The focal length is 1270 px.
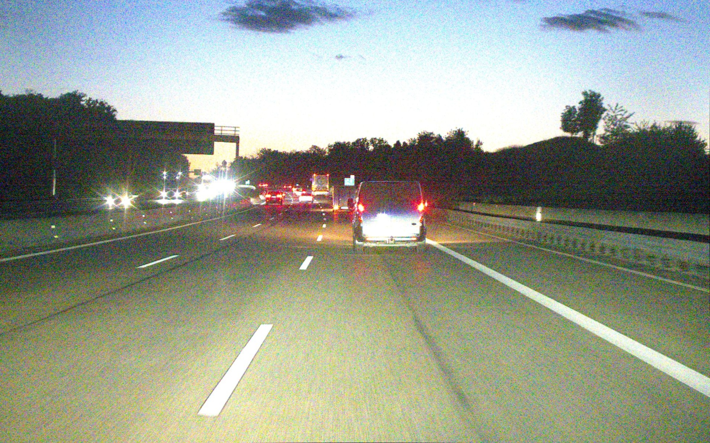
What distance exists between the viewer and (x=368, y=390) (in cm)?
1019

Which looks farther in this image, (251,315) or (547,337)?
(251,315)

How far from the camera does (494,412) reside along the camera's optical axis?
9.24m

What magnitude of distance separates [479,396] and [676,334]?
17.3ft

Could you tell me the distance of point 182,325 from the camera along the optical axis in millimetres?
15285

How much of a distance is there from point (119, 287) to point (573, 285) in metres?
7.86

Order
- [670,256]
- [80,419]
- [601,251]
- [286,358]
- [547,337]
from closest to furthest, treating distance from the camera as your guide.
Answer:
[80,419] → [286,358] → [547,337] → [670,256] → [601,251]

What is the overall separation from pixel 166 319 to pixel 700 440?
902 centimetres

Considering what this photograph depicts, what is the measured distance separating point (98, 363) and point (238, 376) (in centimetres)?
157

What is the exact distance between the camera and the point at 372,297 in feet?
63.8

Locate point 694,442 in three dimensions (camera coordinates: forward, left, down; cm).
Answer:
(808, -218, 143)

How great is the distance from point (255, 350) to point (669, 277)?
12593 mm

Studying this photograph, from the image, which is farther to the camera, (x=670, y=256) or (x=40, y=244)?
(x=40, y=244)

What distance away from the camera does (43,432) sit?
8364 mm

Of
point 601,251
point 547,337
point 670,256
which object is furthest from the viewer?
point 601,251

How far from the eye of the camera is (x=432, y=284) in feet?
74.3

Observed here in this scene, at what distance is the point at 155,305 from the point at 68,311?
130 cm

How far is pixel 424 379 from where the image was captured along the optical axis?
10.9m

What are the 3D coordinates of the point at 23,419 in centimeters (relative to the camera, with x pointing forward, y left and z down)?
(879, 228, 139)

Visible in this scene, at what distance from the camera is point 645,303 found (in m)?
18.3

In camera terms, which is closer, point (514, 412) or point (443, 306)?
point (514, 412)

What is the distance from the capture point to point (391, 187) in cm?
3270

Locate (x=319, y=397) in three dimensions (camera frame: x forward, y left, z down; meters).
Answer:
(9.82, 0.26, 1.39)
